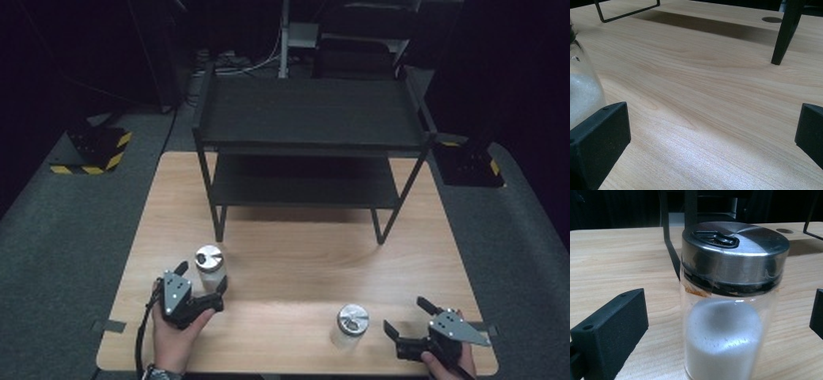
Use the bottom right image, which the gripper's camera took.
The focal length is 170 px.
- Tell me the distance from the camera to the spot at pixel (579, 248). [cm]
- 38.6 centimetres.
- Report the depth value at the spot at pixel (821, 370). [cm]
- 15.3 centimetres.
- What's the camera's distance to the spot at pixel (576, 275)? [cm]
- 29.1 centimetres.
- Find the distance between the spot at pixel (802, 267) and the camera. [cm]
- 33.1 centimetres.
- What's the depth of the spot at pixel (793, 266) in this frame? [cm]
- 33.7 centimetres.
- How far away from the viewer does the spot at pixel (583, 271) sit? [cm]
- 30.0 centimetres.
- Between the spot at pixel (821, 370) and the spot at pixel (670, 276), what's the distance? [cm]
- 23.6 centimetres.
